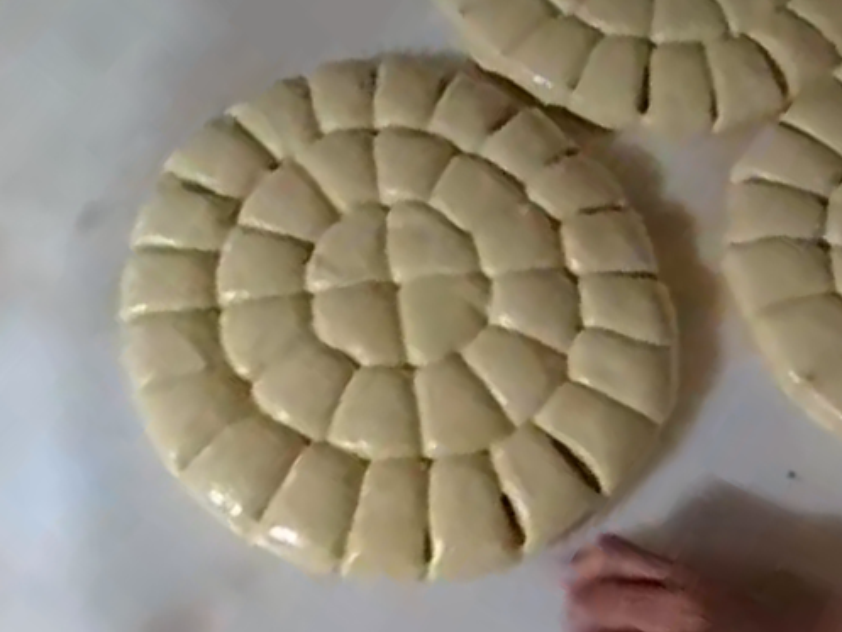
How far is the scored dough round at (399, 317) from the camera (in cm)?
59.0
